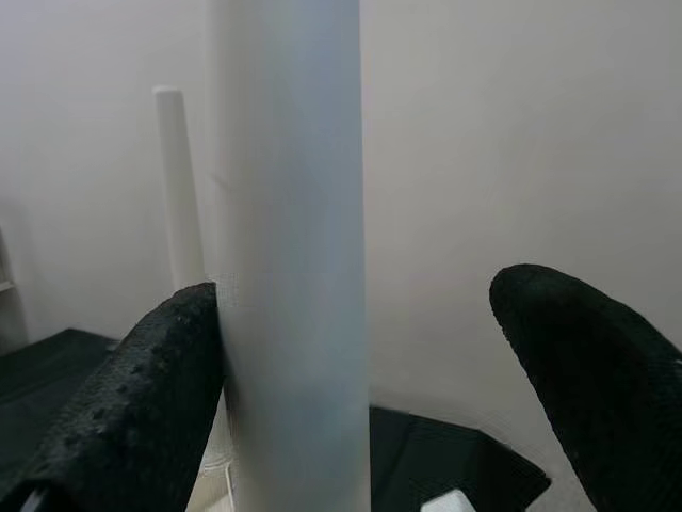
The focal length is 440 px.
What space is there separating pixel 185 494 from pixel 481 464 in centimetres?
50.6

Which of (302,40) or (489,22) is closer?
(302,40)

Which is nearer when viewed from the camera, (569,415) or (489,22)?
(569,415)

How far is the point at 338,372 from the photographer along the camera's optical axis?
84 mm

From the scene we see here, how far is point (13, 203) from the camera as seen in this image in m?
0.873

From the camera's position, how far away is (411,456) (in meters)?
0.511

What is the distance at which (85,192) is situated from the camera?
0.795 metres

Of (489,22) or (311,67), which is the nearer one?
(311,67)

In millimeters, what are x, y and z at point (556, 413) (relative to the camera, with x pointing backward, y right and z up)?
(-80, 40, -30)

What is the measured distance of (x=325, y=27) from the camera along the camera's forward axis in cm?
7.4

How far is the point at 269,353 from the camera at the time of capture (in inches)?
3.15

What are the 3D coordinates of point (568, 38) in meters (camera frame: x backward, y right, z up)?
(-0.462, 0.240, 0.228)

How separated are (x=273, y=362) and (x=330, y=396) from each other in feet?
0.045

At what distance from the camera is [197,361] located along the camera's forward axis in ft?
0.255

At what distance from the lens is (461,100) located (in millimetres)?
525

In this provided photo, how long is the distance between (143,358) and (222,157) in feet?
0.122

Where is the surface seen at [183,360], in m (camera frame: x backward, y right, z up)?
(-0.073, -0.027, -0.018)

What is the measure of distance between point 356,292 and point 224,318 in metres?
0.026

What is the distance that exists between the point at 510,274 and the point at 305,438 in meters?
0.059

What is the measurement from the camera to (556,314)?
0.080m

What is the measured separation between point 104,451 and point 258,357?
31 mm
